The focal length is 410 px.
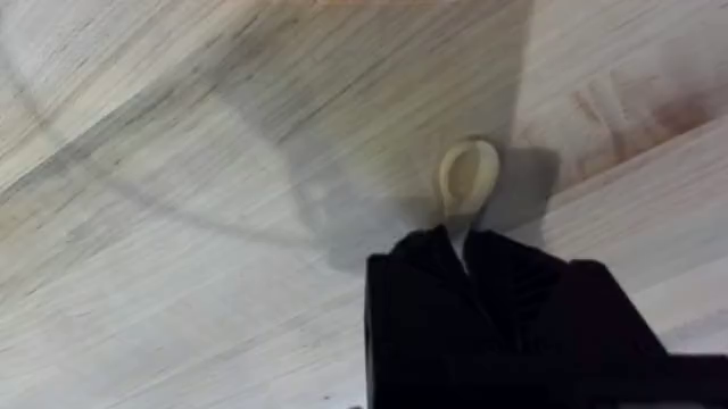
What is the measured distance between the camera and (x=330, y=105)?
169 mm

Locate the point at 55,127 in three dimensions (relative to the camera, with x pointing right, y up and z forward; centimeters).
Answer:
(-12.5, 3.3, 16.9)

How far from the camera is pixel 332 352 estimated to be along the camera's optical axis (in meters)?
0.256

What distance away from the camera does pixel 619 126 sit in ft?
0.590

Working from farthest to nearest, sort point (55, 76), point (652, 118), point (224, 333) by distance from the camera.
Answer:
point (224, 333) → point (652, 118) → point (55, 76)

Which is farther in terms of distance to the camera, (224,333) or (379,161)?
(224,333)

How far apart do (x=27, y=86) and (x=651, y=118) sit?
0.835ft

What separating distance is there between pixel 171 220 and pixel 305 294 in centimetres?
7.9

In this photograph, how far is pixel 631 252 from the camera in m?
0.221

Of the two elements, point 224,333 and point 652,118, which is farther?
point 224,333

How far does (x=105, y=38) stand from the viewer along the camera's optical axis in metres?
0.151

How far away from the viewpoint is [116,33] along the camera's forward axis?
0.151 m

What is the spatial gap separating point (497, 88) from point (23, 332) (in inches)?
11.06

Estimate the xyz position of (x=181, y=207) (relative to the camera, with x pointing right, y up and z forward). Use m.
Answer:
(-0.083, 0.001, 0.193)

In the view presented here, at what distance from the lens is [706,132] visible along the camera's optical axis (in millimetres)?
183

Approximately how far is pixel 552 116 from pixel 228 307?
18.9 cm

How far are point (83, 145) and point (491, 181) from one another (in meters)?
0.182

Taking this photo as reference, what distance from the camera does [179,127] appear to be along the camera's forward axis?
17.2 centimetres

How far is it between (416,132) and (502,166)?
4.8 centimetres

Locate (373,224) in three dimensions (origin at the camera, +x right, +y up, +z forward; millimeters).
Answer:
(6, -8, 203)

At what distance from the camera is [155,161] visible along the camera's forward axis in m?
0.180

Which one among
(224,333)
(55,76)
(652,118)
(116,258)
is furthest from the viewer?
(224,333)

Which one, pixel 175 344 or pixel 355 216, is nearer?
pixel 355 216
